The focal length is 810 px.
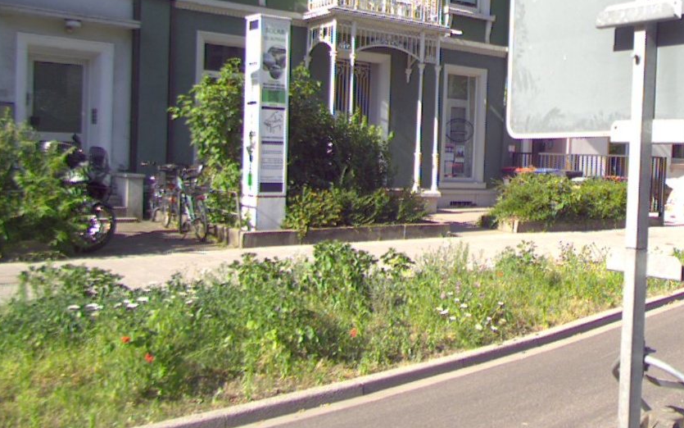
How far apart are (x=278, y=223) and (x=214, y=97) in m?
2.21

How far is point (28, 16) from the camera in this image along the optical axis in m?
15.6

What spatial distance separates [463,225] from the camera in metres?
16.2

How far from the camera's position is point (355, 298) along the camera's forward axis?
761 cm

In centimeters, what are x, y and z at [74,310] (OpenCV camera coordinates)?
(-187, 66, 633)

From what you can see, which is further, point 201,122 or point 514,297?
point 201,122

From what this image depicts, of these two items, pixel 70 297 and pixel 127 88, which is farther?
pixel 127 88

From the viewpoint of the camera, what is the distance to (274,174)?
13.2 meters

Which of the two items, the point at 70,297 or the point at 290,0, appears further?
the point at 290,0

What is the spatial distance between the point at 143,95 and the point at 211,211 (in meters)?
3.78

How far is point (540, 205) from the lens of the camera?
1586cm

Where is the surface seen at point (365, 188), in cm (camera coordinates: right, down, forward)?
(45, -42, 1455)

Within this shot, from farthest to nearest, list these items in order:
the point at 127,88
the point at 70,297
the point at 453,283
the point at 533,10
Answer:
the point at 127,88, the point at 453,283, the point at 70,297, the point at 533,10

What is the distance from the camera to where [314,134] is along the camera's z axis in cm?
1479

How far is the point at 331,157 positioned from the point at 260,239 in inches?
93.7

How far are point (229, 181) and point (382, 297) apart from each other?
21.7 feet

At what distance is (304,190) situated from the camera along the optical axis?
1367 cm

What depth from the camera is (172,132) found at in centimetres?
1693

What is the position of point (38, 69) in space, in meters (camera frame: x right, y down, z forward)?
(-5.54, -2.62, 16.39)

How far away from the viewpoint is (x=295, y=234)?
13.2 meters

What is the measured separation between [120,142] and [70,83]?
1.45 metres

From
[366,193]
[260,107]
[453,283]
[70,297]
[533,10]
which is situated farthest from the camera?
[366,193]

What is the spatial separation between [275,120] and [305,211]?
147cm
